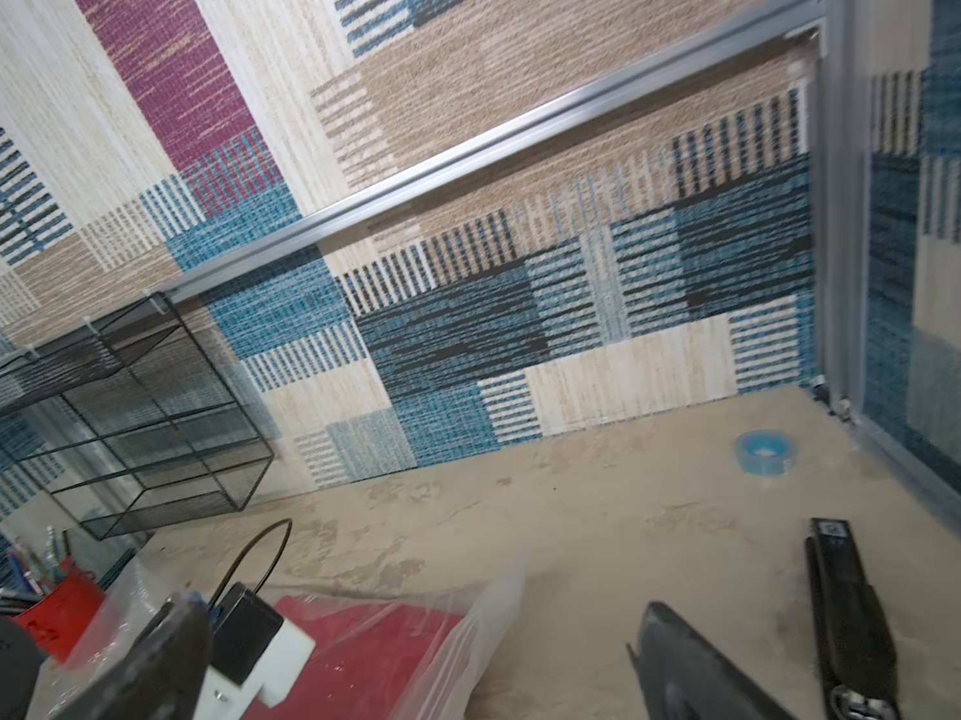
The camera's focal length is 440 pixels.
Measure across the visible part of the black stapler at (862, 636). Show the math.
Real span ~ 5.4 cm
Opposite edges: (815, 642), (891, 633)
Span in pixels = sqrt((891 - 815)**2 + (642 - 633)**2) = 77 px
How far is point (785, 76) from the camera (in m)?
0.437
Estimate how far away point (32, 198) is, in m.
0.626
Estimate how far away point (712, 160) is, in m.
0.479
